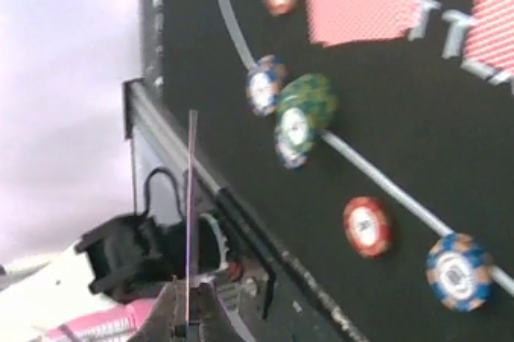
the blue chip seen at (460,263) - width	40 mm.
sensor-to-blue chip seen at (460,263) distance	325 mm.
